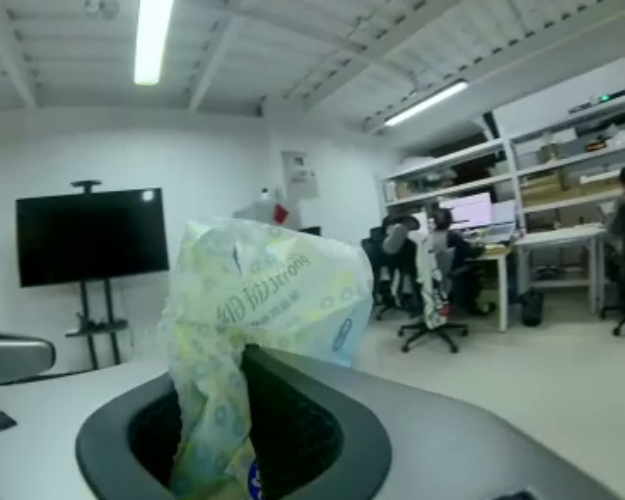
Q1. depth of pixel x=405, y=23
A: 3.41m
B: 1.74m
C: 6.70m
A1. A: 3.41m

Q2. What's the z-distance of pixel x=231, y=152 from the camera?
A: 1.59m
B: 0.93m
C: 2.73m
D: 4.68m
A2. D: 4.68m

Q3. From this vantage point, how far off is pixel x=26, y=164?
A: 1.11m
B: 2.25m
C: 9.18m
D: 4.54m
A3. B: 2.25m

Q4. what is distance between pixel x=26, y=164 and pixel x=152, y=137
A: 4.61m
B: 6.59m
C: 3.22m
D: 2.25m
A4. D: 2.25m

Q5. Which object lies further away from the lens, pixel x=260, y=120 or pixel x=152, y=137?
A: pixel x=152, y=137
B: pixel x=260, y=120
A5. B: pixel x=260, y=120

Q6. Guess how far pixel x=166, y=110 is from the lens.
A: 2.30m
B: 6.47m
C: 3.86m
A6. C: 3.86m

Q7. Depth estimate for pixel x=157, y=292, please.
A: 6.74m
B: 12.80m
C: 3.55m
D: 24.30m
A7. C: 3.55m

